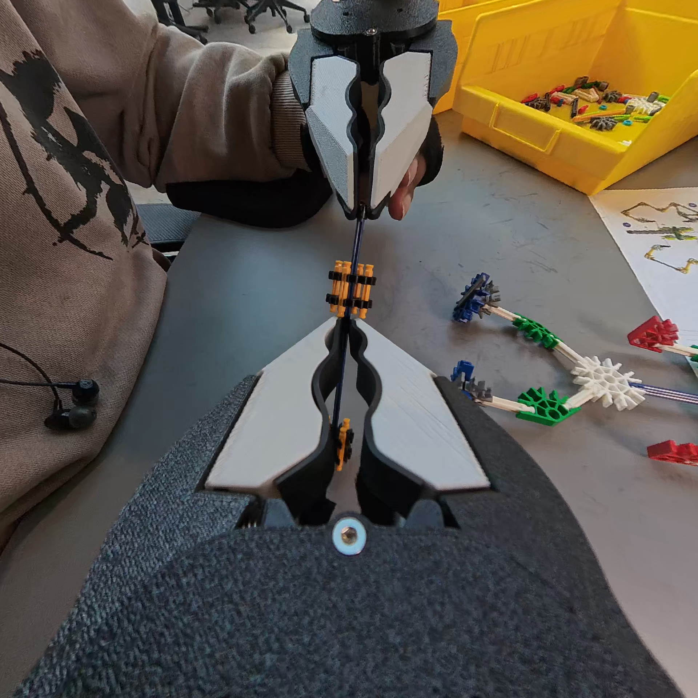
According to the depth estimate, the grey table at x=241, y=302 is 0.244 meters from the camera.
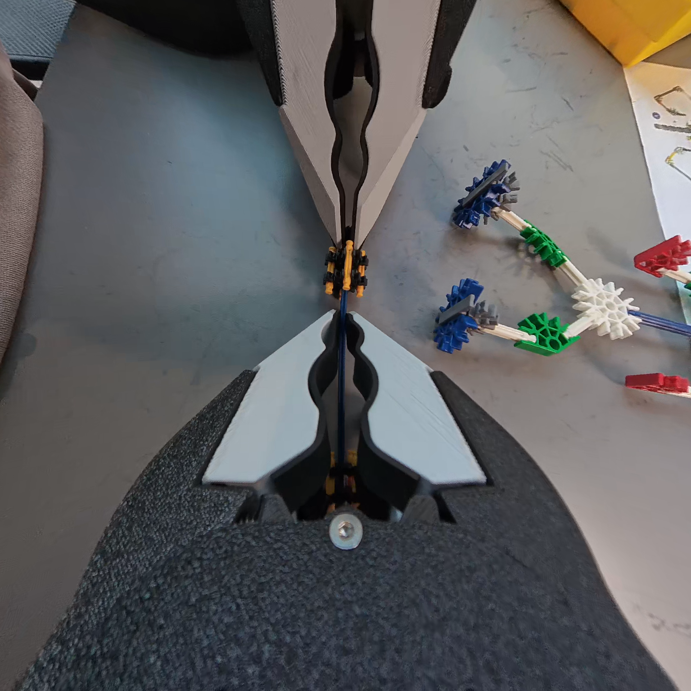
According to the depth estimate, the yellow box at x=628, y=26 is 0.221 meters from the camera.
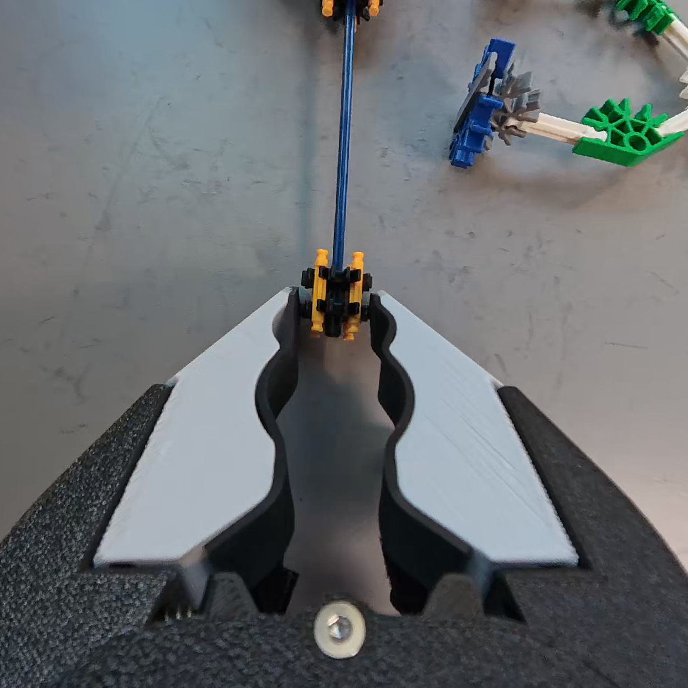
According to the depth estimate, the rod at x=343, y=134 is 0.156 meters from the camera.
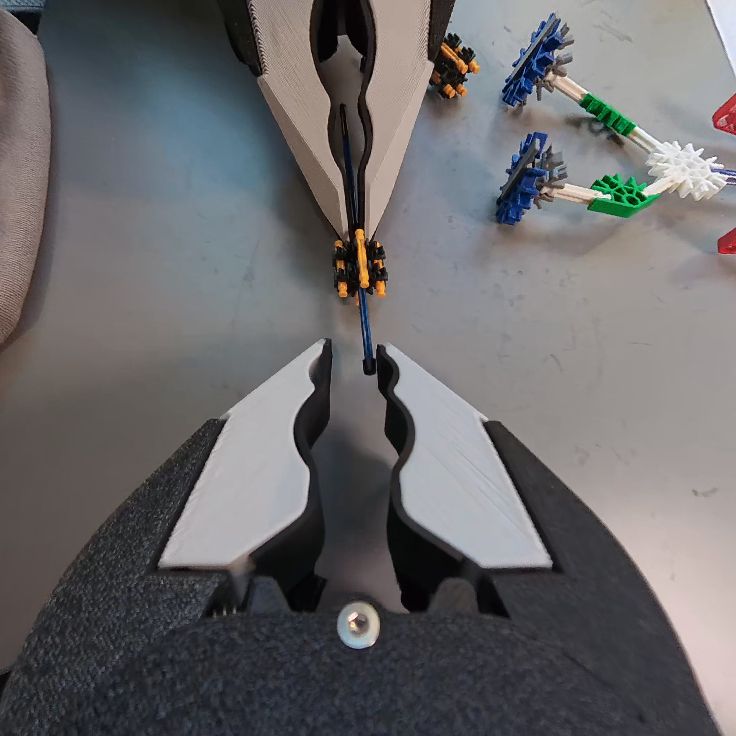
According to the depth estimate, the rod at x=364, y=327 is 0.154 meters from the camera.
